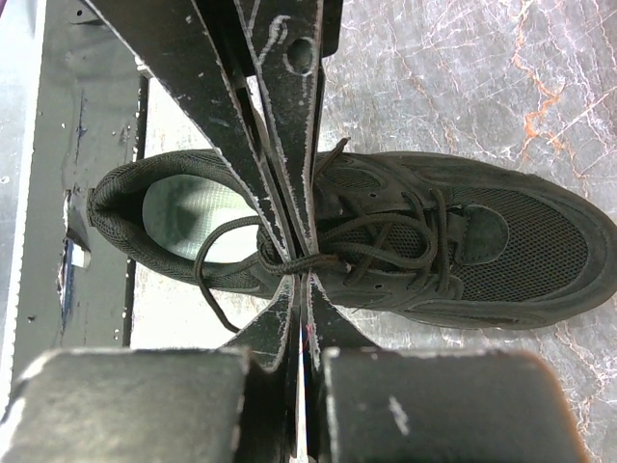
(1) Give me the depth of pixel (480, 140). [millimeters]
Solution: 250 millimeters
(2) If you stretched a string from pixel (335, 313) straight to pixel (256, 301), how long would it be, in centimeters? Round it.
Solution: 19 centimeters
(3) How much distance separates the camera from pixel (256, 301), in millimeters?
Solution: 281 millimeters
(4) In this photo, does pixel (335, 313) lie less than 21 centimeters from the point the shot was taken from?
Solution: Yes
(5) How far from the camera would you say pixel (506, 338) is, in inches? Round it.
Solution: 9 inches
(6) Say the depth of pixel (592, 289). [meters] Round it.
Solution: 0.17 meters
